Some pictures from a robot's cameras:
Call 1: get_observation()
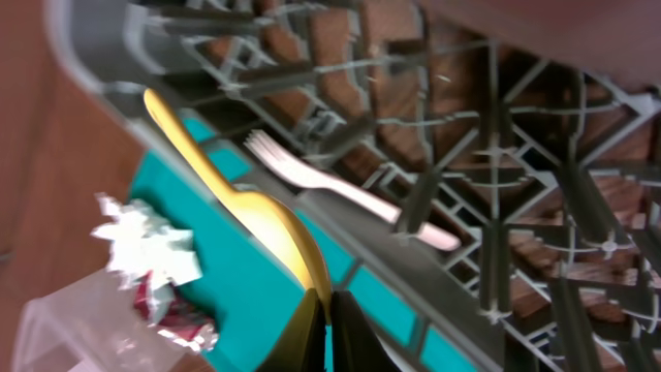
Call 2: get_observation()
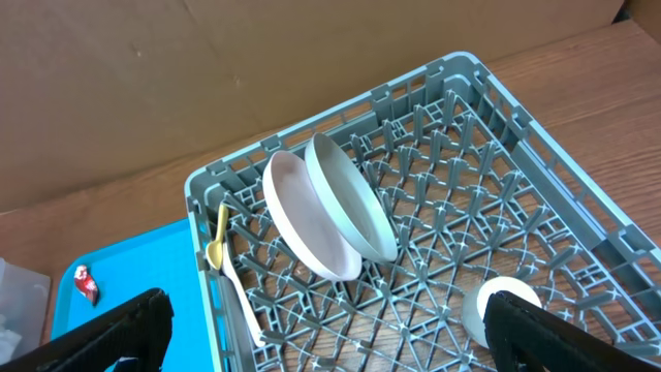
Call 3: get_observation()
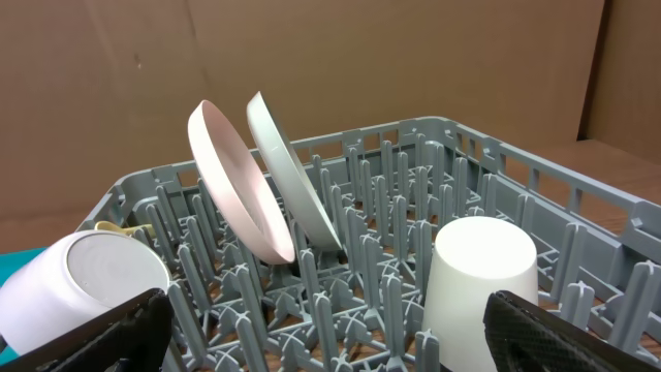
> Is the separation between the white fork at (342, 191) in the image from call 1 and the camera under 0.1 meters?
No.
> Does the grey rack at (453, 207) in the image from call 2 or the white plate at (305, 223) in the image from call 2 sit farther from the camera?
The grey rack is further away.
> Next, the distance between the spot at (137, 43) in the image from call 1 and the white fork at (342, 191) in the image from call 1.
Around 0.164 meters.
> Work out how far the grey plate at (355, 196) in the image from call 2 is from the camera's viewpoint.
Its depth is about 0.464 meters.
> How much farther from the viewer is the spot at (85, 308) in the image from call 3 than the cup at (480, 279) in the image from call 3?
The spot at (85, 308) in the image from call 3 sits 0.036 meters further back.
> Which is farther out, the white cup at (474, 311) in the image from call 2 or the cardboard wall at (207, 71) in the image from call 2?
I'd go with the cardboard wall.
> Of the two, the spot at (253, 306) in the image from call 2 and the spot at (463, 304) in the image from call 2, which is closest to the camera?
The spot at (463, 304) in the image from call 2, by the look of it.
